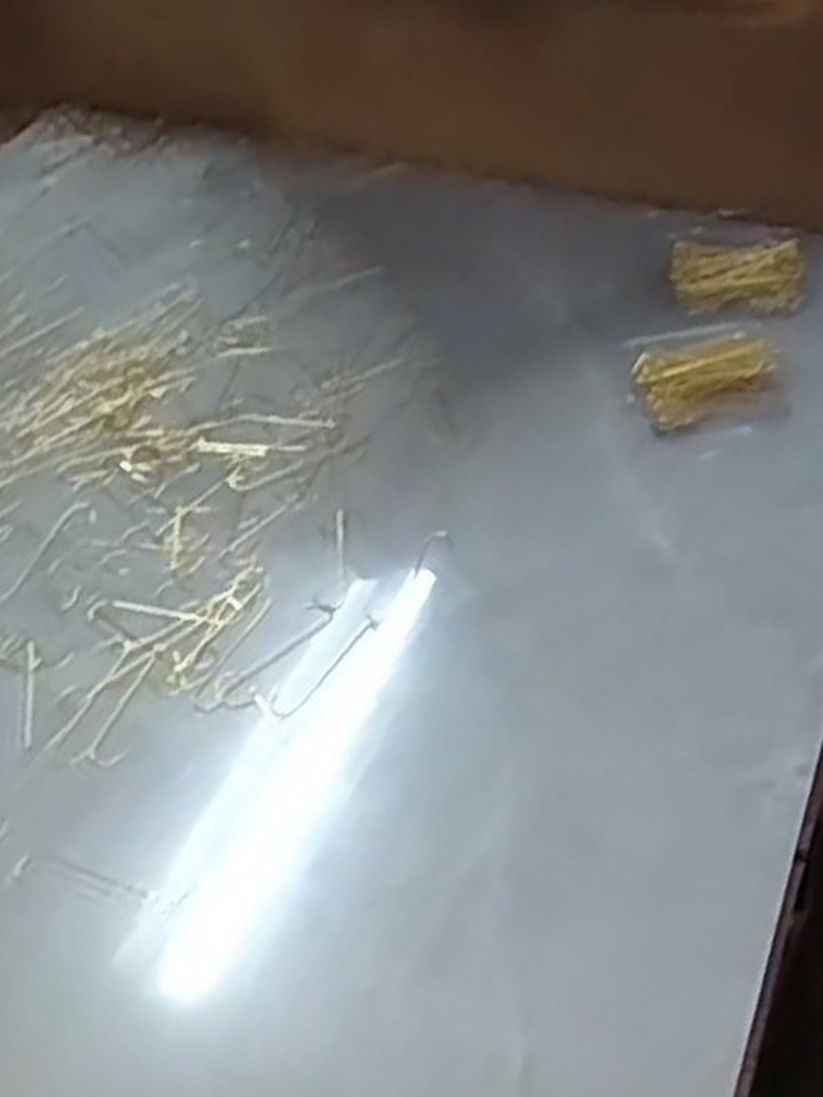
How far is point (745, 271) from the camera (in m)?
0.65
